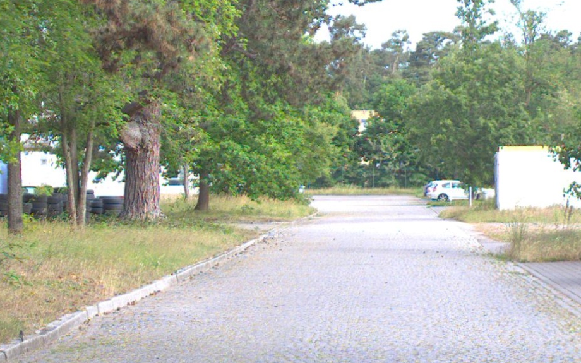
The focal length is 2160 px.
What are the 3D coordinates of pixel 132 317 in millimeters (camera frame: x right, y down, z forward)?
(-1900, 1639, 26104)

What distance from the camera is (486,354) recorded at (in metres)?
19.6

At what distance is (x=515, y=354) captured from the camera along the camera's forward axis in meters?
19.8

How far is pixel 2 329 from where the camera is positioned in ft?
66.3

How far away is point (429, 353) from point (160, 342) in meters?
3.17

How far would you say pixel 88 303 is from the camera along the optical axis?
25589 mm

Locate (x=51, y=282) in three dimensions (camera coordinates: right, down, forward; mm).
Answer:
(-3048, 1281, 27602)

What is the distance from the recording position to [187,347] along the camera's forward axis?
20609mm

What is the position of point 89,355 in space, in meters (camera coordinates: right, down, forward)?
(-1.87, 1.61, 20.10)

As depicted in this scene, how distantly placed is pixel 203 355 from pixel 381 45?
4397 cm

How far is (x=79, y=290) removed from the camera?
2737 cm

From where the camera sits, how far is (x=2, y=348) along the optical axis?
767 inches

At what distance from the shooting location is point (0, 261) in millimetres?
28566

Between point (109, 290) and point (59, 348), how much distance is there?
6855mm

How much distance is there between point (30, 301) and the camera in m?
23.9

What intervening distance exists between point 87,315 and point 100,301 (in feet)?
4.91
